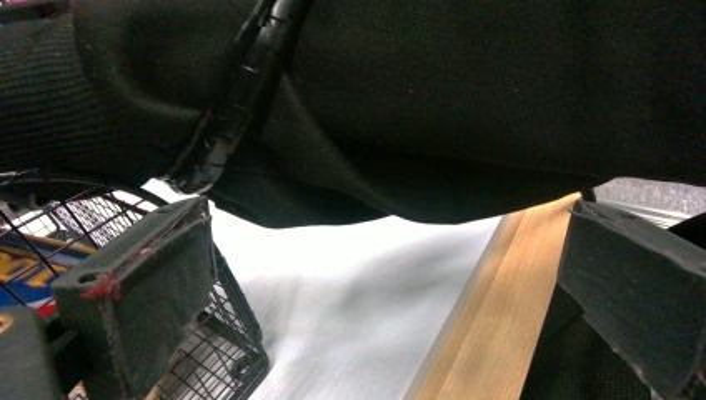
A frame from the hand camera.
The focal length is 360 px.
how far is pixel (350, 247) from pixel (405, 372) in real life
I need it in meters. 0.114 meters
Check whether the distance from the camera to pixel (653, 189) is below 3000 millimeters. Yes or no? Yes
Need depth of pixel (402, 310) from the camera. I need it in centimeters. 23.8 centimeters
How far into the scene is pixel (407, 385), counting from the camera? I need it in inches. 7.8 inches
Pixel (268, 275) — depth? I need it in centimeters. 28.5 centimeters
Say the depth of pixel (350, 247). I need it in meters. 0.296 meters
